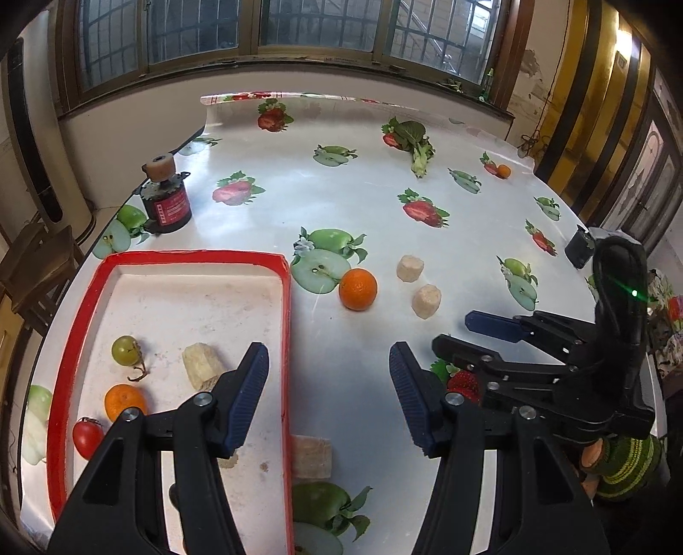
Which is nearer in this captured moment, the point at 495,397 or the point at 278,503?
the point at 495,397

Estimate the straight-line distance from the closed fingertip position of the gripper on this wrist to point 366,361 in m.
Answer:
0.092

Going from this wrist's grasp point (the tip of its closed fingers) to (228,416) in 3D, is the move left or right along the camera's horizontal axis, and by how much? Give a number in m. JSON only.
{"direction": "left", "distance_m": 0.032}

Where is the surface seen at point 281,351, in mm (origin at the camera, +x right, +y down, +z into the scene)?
(-38, 58, 205)

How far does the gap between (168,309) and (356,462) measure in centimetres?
20.8

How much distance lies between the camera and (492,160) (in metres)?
0.542

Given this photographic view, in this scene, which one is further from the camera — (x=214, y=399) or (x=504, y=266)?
(x=504, y=266)

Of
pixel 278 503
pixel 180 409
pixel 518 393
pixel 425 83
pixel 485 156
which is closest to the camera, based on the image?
pixel 180 409

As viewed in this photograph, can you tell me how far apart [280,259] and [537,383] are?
0.715 feet

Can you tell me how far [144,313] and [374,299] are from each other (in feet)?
0.716

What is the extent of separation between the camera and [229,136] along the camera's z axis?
1.492 feet

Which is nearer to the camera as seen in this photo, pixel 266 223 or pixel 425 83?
pixel 266 223

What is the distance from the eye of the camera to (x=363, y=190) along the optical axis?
36.9 cm

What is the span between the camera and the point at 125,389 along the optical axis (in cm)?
13.9

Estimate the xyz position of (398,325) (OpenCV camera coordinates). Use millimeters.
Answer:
(65, 42, 235)

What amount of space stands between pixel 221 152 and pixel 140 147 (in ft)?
4.351

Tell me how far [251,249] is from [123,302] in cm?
15.4

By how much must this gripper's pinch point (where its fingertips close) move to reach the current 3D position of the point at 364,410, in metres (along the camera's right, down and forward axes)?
(0.028, 0.066, 0.053)

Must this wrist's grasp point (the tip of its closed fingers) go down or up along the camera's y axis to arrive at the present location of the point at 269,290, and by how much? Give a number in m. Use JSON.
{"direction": "up", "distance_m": 0.025}

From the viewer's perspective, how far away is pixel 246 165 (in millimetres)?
391

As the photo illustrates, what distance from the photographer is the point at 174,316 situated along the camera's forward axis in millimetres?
210

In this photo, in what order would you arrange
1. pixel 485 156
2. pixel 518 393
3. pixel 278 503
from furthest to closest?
pixel 485 156 → pixel 278 503 → pixel 518 393

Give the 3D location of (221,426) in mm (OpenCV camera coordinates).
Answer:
(-33, 46, 68)

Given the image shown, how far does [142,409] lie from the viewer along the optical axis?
14.0 cm

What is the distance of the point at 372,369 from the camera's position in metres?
0.206

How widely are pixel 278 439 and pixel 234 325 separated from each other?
101mm

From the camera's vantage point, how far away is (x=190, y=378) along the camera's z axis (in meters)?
0.161
